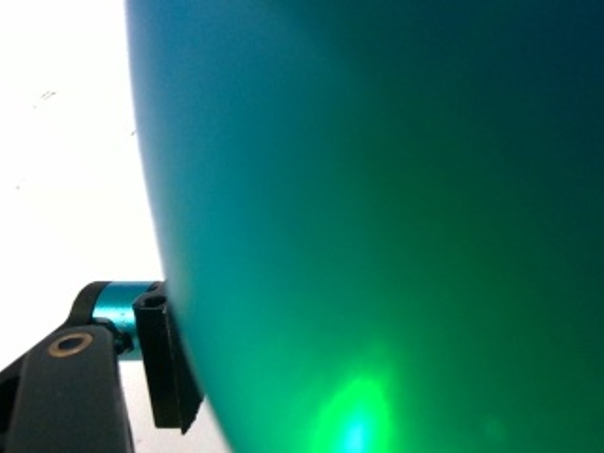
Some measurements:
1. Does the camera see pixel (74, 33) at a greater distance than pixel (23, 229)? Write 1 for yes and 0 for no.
1
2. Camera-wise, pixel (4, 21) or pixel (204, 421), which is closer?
pixel (204, 421)
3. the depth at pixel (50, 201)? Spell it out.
twenty-two centimetres
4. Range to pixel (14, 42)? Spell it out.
twenty-seven centimetres
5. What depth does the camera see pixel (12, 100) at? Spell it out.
twenty-five centimetres
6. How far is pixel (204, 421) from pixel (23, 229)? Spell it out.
thirteen centimetres
